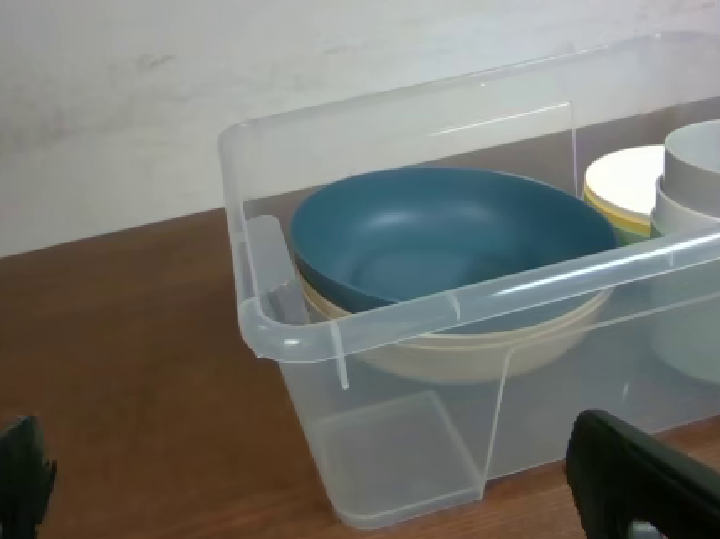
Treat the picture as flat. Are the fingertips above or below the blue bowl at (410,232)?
below
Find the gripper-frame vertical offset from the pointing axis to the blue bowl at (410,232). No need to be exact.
down by 103 mm
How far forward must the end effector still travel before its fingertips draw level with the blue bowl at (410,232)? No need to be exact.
~318 mm
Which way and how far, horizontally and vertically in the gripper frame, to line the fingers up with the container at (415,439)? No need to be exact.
right by 44 mm, down by 105 mm
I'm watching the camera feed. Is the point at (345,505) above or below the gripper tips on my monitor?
below
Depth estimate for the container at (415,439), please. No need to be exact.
~235 mm
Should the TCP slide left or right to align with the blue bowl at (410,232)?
right
